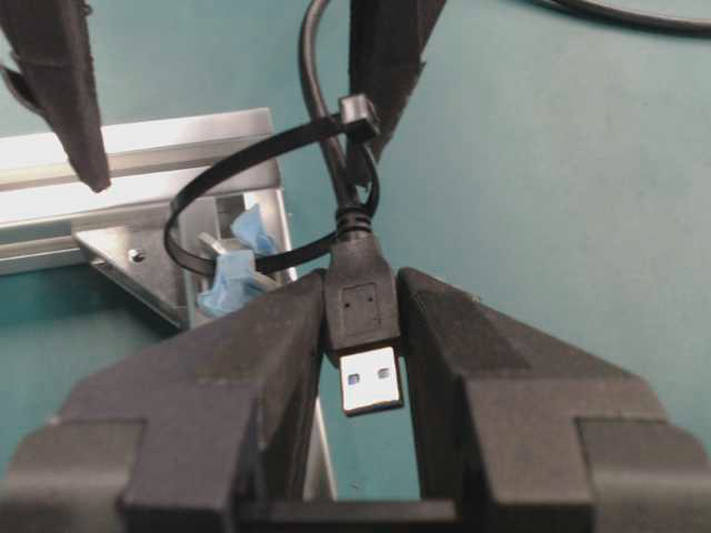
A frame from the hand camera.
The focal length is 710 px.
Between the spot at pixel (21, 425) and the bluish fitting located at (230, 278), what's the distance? About 75mm, straight-line.
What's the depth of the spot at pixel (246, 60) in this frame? That's 258mm.
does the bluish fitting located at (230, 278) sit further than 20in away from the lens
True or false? False
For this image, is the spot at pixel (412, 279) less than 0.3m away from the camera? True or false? True
